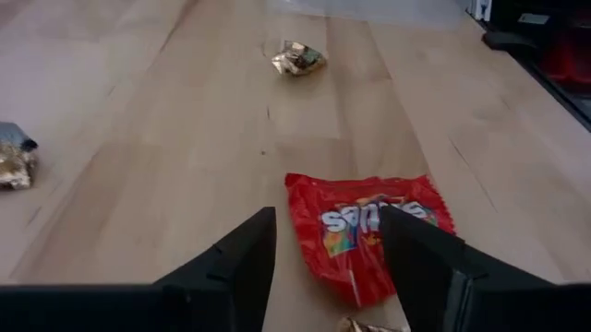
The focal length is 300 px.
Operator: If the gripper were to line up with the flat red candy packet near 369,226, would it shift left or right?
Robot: Right.
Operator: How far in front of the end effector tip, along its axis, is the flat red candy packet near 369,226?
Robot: 1.3 centimeters.
